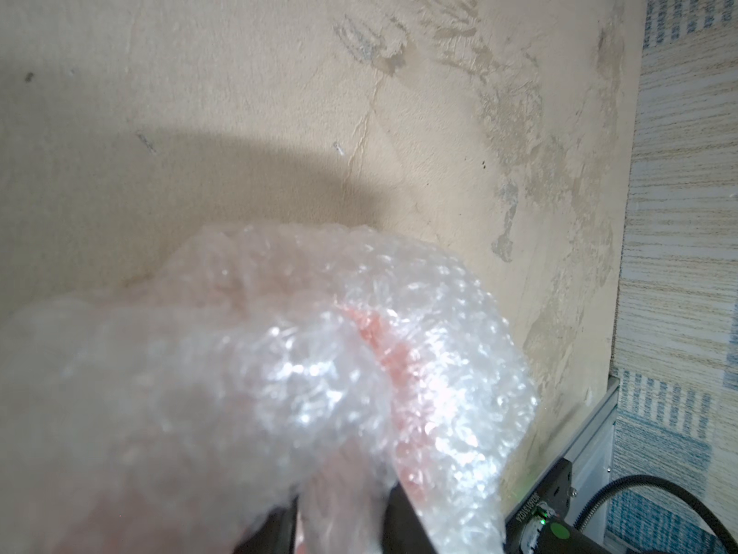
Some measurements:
### In this picture, how far from the camera is the point at (x=181, y=79)? (in centimeters)
9.4

### The point at (x=703, y=263) is how far from the camera? (in centimeters)
44.9

### which is nearer, the point at (x=23, y=200) or the point at (x=319, y=89)
point at (x=23, y=200)

### In this image, which is closer: the point at (x=461, y=223) or the point at (x=635, y=261)?
point at (x=461, y=223)

### Is the point at (x=626, y=225) less than 81 centimeters away from where the picture was taken? Write 1 for yes and 0 for no.
1

### Find the real distance, not the image one, between the point at (x=703, y=263) and the point at (x=461, y=223). (in centimeters)
44.6

